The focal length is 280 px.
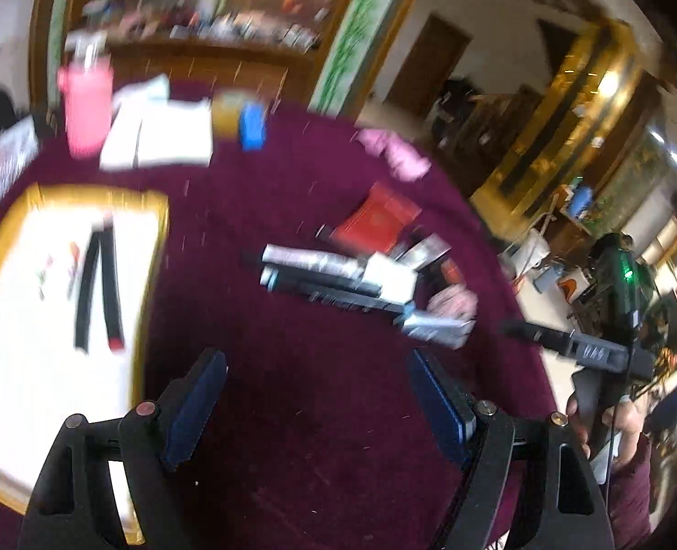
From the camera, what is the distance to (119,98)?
1.013 ft

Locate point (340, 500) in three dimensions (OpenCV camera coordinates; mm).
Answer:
(6, 186, 177)

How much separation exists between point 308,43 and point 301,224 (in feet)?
3.465

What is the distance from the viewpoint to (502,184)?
1938 mm

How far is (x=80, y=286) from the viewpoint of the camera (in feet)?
0.560

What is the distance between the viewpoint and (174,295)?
0.228 m

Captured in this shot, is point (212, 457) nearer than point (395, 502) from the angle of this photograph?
Yes

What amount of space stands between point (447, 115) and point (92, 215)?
3316 millimetres

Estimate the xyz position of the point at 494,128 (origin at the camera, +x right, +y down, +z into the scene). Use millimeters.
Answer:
(2061, -1885, 2868)

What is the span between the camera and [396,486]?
0.653 feet

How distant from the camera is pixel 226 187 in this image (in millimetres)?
343

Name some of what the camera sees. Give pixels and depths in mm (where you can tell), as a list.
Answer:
- yellow-rimmed tray (57, 305)
- pink cup (85, 109)
- pink cloth (396, 153): 575 mm

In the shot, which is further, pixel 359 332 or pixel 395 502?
pixel 359 332

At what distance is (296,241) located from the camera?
332 millimetres

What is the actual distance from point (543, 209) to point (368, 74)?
68.68 inches

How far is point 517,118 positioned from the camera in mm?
2561

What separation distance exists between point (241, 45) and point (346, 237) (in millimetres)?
1025
